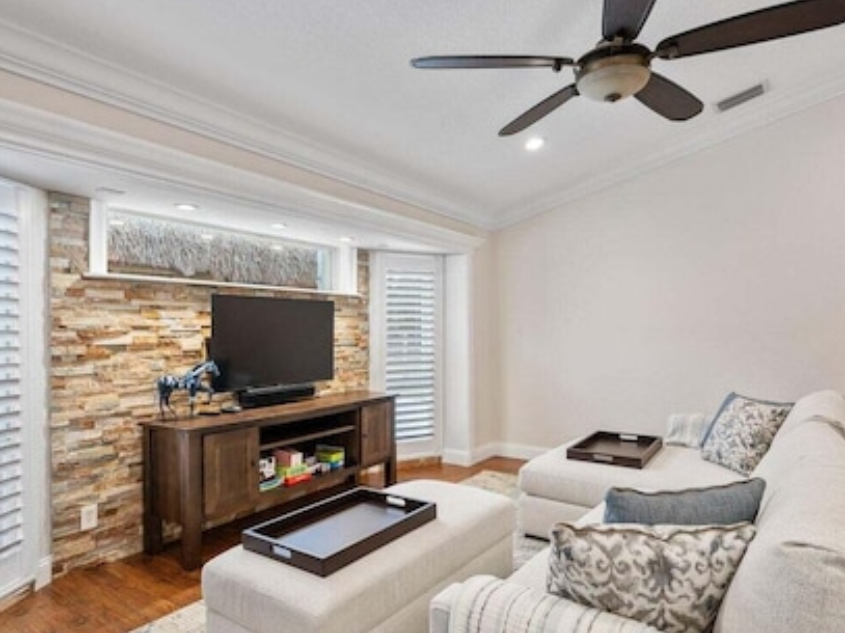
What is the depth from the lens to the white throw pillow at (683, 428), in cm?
382.4
